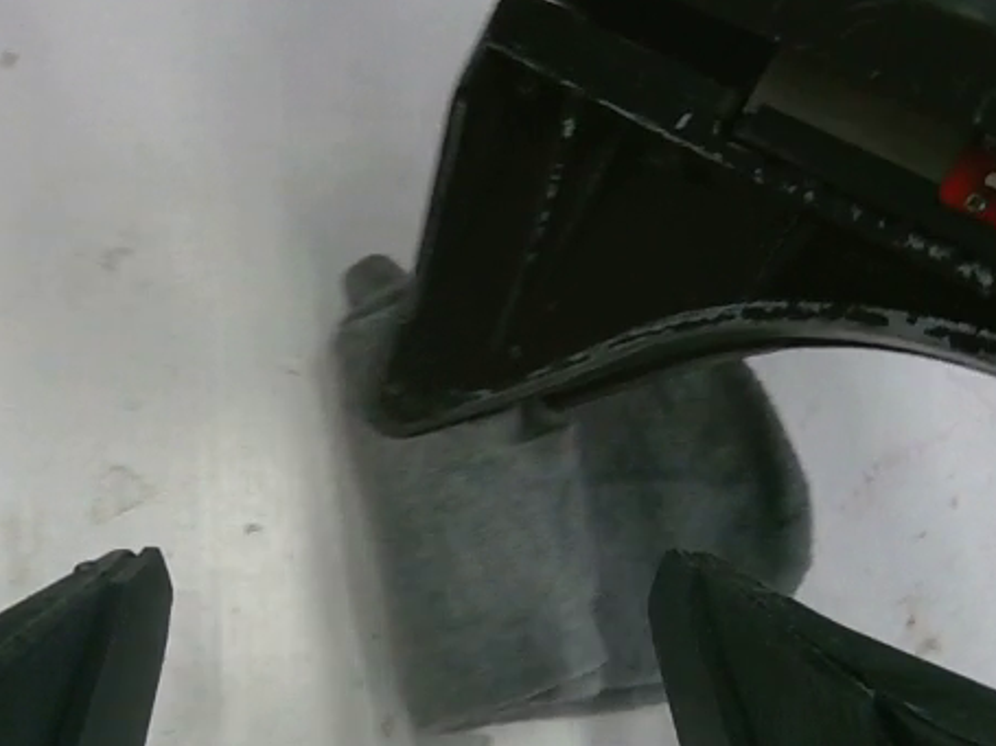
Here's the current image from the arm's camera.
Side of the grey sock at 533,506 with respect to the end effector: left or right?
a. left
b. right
b. right

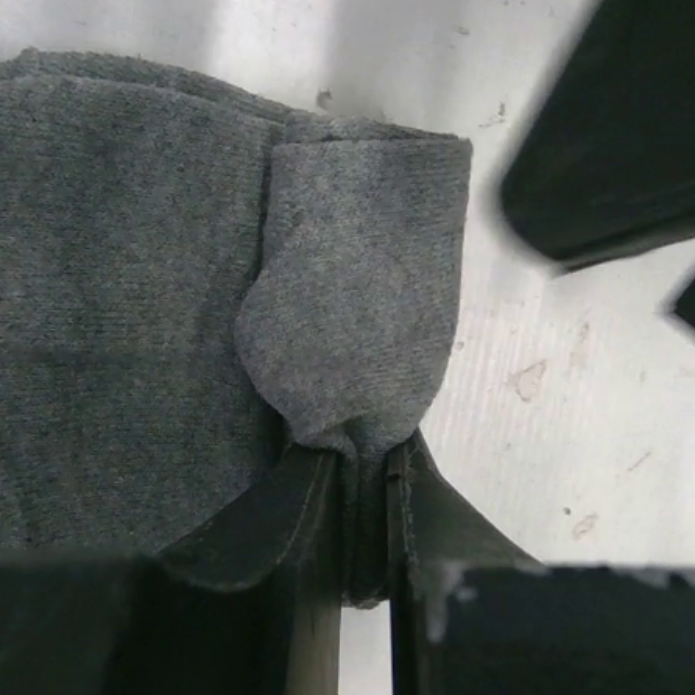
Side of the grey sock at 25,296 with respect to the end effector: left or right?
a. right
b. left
b. left

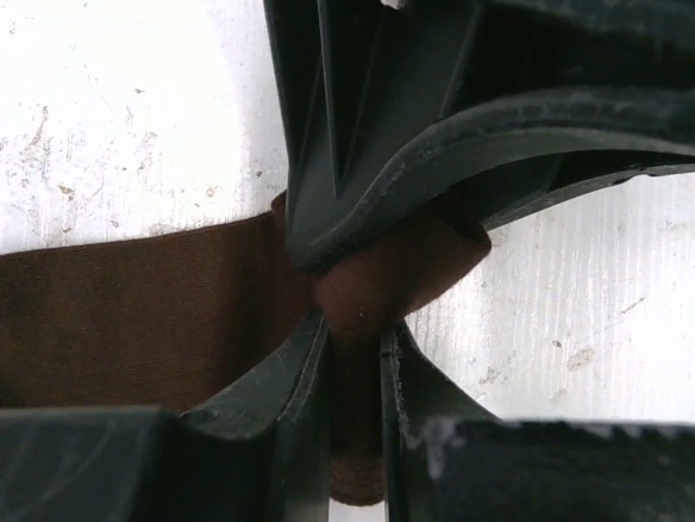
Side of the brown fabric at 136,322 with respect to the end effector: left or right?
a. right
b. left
b. left

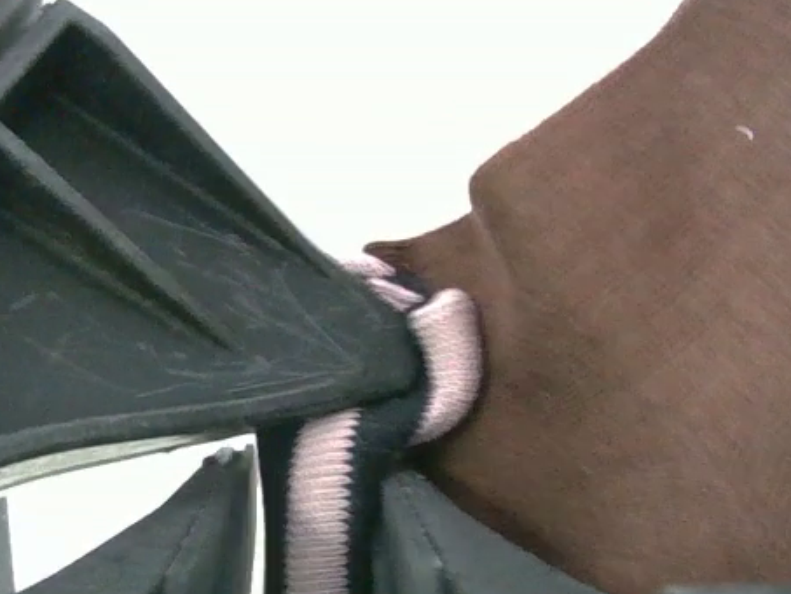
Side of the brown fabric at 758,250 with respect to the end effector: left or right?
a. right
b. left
a. right

